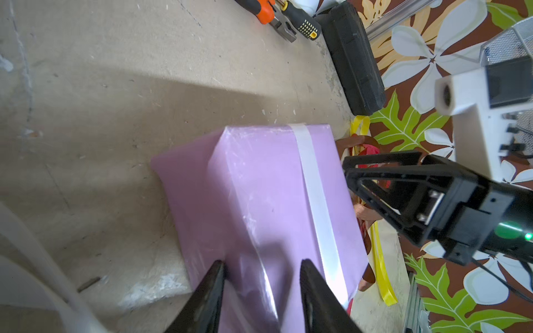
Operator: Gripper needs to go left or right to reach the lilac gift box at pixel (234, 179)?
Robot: Left
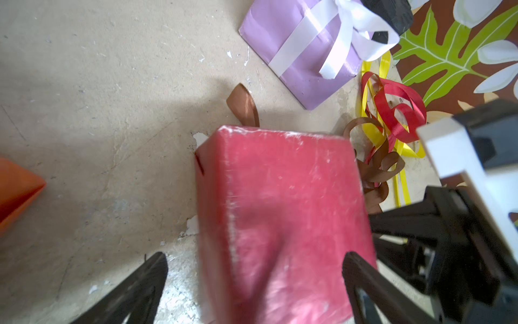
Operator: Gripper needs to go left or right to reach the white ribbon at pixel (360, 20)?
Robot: Right
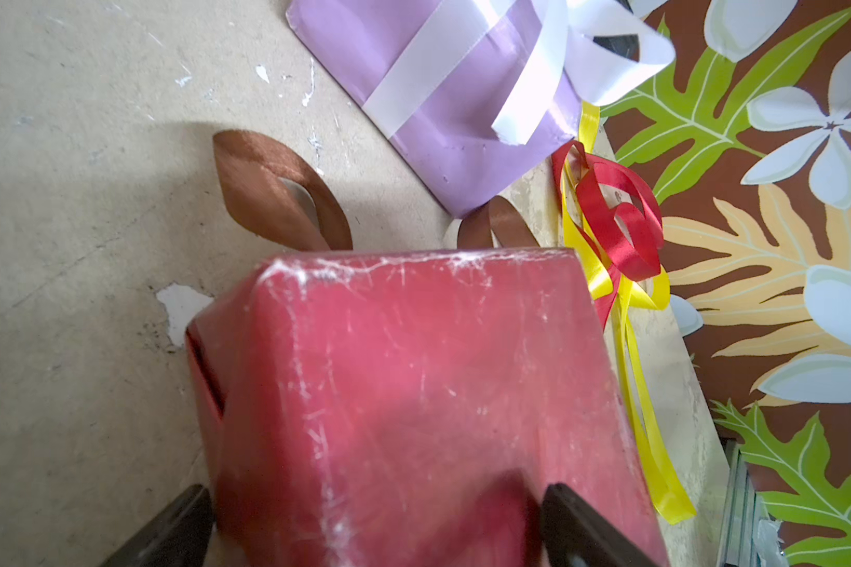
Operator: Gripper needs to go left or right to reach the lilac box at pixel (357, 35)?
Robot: Left
